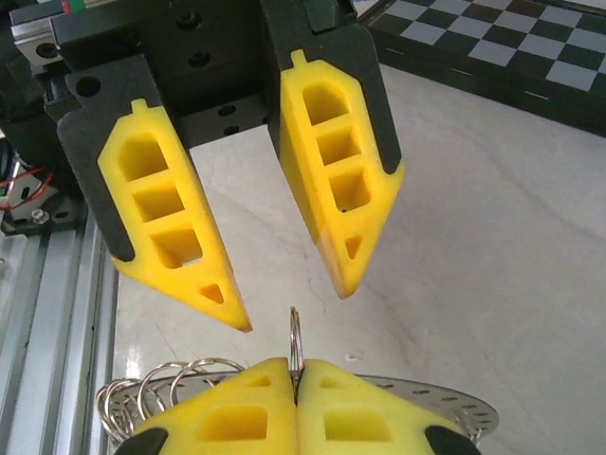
(1) how far away is point column 474, row 4 from point column 25, row 98
A) 1006 millimetres
B) 2007 millimetres
C) 504 millimetres
Solution: C)
(2) Give the 3D distance separating point column 213, row 322 and point column 217, row 307.
A) 206 millimetres
B) 134 millimetres
Solution: A)
(3) Depth of point column 521, row 386 from the viewer?
A) 103 millimetres
B) 275 millimetres
C) 168 millimetres
D) 449 millimetres
Solution: B)
(4) camera-to-point column 474, row 4 minus camera-to-point column 213, row 322?
A) 152 millimetres
B) 215 millimetres
Solution: B)
(5) Depth reading at point column 40, row 310?
A) 539 millimetres
B) 176 millimetres
C) 308 millimetres
Solution: C)
(6) Length of the straight line joining point column 30, row 296 and point column 521, row 386?
A) 363 millimetres
B) 38 millimetres
C) 172 millimetres
D) 81 millimetres
Solution: A)
(7) Find the depth of point column 217, row 307.
A) 181 millimetres
B) 37 millimetres
C) 106 millimetres
D) 62 millimetres
Solution: C)
(8) Give me the depth of point column 25, row 98.
A) 529 millimetres
B) 313 millimetres
Solution: B)
